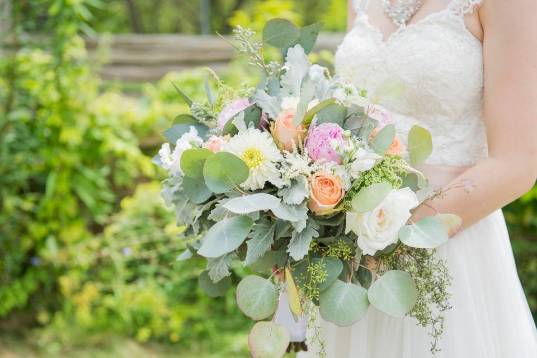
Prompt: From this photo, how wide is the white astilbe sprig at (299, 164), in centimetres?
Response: 5.2 centimetres

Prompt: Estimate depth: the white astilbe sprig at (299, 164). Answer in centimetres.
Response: 109.6 centimetres

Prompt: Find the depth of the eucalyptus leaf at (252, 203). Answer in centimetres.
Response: 106.2 centimetres

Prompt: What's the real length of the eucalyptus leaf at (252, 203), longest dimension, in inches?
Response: 3.0 inches

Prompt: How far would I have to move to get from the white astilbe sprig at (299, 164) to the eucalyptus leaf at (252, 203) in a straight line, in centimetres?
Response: 8.9 centimetres

